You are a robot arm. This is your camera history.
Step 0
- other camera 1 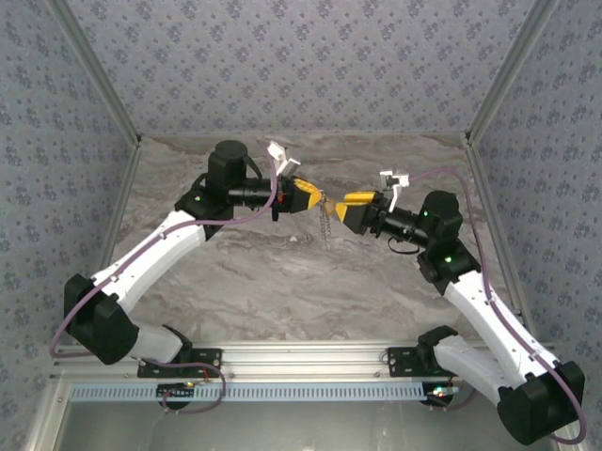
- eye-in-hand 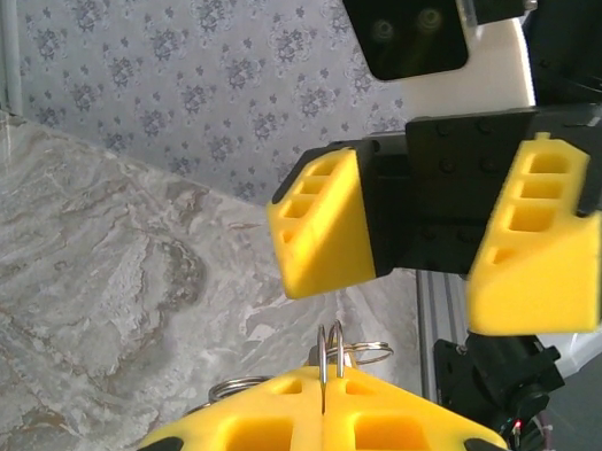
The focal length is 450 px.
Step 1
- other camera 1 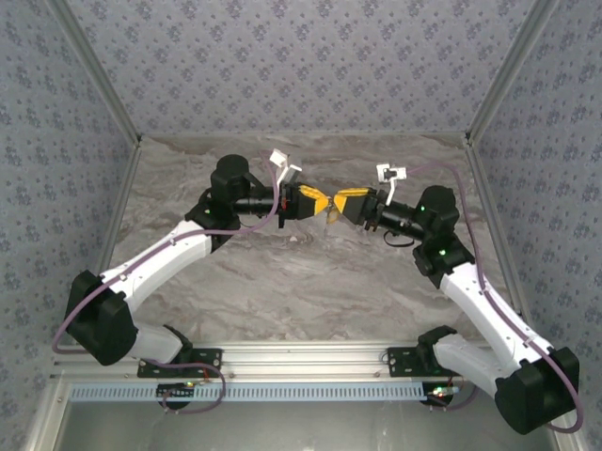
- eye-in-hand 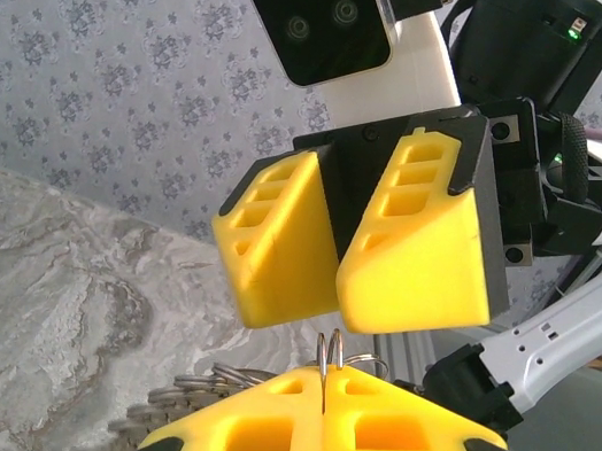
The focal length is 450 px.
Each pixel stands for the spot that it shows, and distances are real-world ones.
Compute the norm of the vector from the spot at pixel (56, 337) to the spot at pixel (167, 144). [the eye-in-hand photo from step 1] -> 33.0 cm
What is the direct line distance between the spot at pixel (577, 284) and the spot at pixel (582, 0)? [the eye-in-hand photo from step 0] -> 14.9 cm
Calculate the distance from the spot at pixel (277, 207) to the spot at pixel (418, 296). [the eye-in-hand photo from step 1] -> 5.1 cm
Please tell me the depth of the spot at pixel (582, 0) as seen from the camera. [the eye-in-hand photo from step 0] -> 18.9 cm
